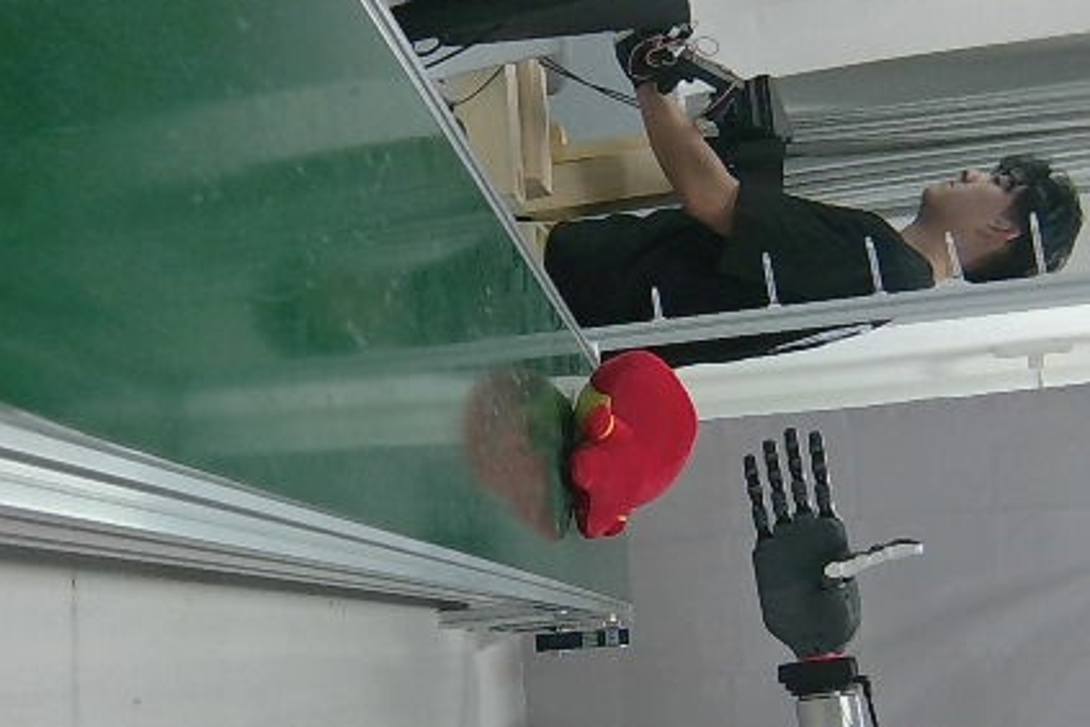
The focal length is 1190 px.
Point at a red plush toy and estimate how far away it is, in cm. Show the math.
Pixel: (632, 467)
Endpoints: (577, 402), (663, 488)
Size in pixels = sqrt((663 - 577)^2 + (488 - 402)^2) = 122 px
Physical size: about 11.5 cm
Depth = focal length * physical size / size in pixels = 1190 * 11.5 / 122 = 112.2 cm
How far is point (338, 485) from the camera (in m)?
0.47
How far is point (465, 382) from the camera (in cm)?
70.5
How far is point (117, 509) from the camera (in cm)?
30.5
